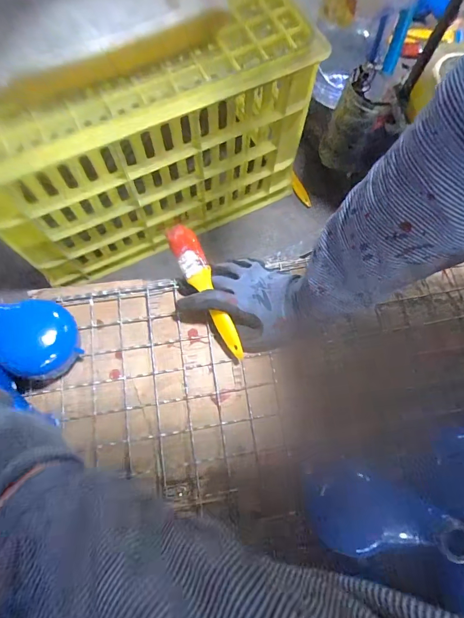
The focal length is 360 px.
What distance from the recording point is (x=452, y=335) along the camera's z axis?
17.17 inches

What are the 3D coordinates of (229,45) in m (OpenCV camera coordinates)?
(-0.002, -0.324, 0.444)

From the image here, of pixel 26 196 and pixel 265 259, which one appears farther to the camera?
pixel 265 259

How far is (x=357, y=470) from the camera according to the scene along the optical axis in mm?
395

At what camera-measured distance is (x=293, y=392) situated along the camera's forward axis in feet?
1.41

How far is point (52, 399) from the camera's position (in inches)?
16.20

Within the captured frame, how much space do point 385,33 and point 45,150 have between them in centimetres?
63.1

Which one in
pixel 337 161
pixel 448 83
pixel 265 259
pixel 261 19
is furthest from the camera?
pixel 265 259

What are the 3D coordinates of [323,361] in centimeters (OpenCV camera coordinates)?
(11.1, 6.3, 43.8)

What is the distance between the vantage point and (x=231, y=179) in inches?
24.10

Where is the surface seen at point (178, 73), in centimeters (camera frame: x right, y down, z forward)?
(-6.4, -28.2, 43.3)

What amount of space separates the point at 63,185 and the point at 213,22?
265mm

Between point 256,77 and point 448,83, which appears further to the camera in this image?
point 256,77

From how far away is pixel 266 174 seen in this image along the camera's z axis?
632mm

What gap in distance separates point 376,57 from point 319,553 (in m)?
0.81

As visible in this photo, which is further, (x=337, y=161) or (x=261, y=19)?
(x=337, y=161)

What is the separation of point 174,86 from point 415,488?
0.52 meters

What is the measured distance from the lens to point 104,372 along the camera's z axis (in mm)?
424

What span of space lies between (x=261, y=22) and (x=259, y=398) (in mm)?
470

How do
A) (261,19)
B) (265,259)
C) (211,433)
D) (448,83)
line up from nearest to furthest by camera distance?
(448,83)
(211,433)
(261,19)
(265,259)

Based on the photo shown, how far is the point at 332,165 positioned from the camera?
625 millimetres

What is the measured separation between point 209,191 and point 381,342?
1.195ft

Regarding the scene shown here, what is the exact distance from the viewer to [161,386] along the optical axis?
42.3 centimetres
